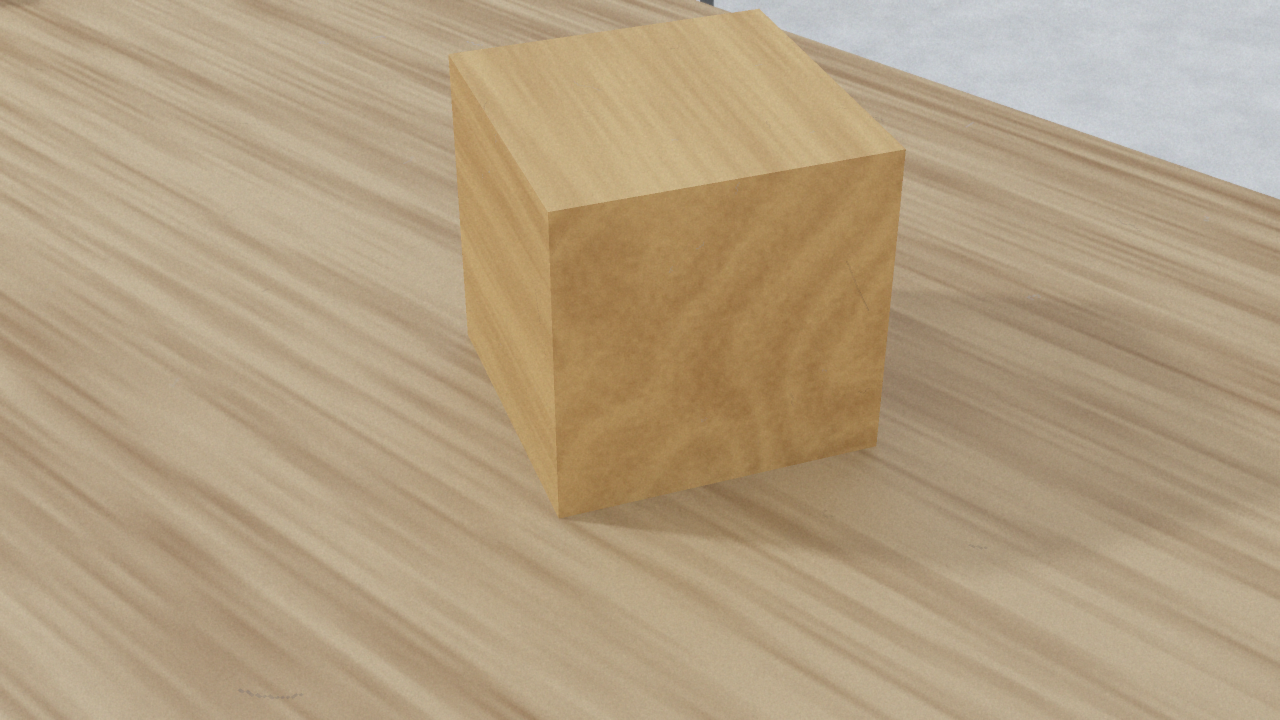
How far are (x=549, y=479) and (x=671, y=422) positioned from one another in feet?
0.076

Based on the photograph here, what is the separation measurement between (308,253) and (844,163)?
13.8 centimetres

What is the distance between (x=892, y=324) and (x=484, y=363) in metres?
0.081

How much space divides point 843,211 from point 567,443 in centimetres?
5.9

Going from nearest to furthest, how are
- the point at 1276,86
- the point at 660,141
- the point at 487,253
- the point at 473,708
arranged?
the point at 473,708 < the point at 660,141 < the point at 487,253 < the point at 1276,86

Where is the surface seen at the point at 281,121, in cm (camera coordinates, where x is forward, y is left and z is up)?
(41.1, 8.7, 5.8)

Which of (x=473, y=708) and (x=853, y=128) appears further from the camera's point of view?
(x=853, y=128)

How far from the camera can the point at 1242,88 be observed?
6.502 ft

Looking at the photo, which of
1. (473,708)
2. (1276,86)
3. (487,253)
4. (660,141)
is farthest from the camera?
(1276,86)

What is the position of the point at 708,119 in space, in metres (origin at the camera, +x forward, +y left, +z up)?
(0.279, -0.011, 0.040)

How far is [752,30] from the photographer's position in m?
0.309

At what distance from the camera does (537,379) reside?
11.15 inches

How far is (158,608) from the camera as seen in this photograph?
270mm

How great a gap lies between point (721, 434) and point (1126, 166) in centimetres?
15.2

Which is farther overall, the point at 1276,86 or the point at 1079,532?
the point at 1276,86

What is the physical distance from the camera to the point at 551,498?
29.1 cm

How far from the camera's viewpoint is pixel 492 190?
0.288 metres

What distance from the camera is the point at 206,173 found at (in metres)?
0.389

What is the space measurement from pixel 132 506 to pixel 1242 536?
0.188m

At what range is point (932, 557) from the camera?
11.03 inches

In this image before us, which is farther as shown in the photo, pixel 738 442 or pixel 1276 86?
pixel 1276 86

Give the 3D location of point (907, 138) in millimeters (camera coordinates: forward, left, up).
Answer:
(403, -64, 53)

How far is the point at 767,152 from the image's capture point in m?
0.270
